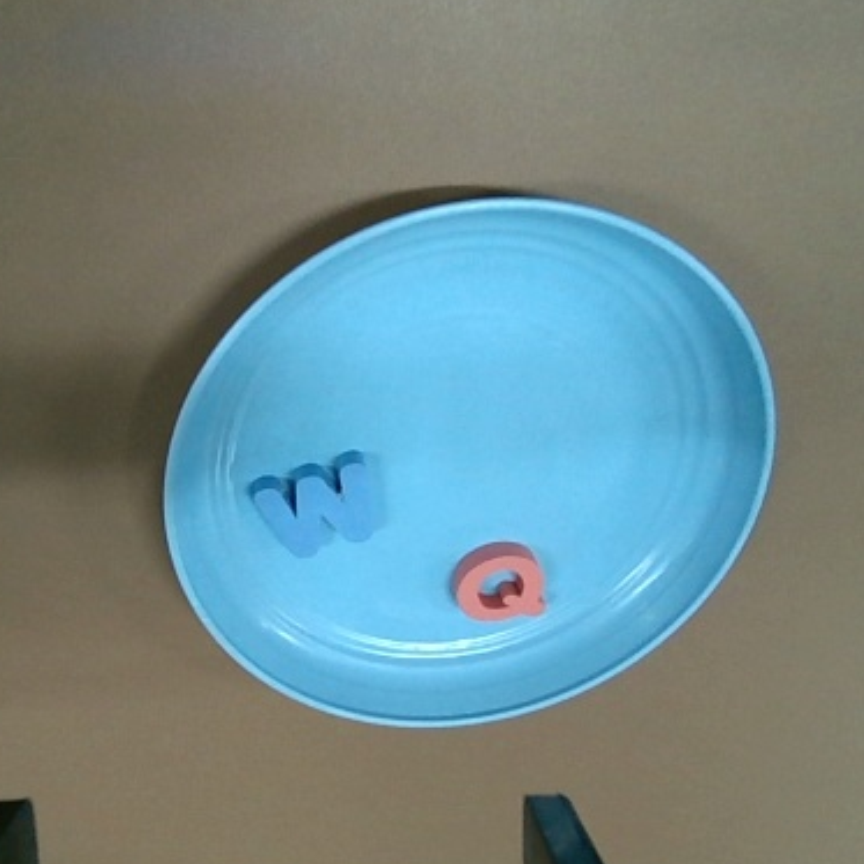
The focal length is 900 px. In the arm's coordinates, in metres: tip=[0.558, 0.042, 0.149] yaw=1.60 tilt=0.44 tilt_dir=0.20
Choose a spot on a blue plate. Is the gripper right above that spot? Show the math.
Blue plate: at (614, 348)
Going straight down, the gripper lands at: (264, 436)
Gap right in the image ≈ 0.113 m
Gap up in the image ≈ 0.025 m
Image right, in the arm's axes = (cos(yaw), sin(yaw)) = (cos(1.60), sin(1.60)) = (-0.029, 1.000)
Image up, in the arm's axes = (-sin(yaw), cos(yaw)) = (-1.000, -0.029)
Move = gap right × image right + gap up × image up = 0.113 × (-0.029, 1.000) + 0.025 × (-1.000, -0.029) = (-0.028, 0.112) m
Target = tip + move = (0.558, 0.042) + (-0.028, 0.112) = (0.530, 0.154) m
Length of the move = √((-0.028)² + 0.112²) = 0.115 m
Lined up (within 0.02 m)? 0.115 ≥ 0.02, so no
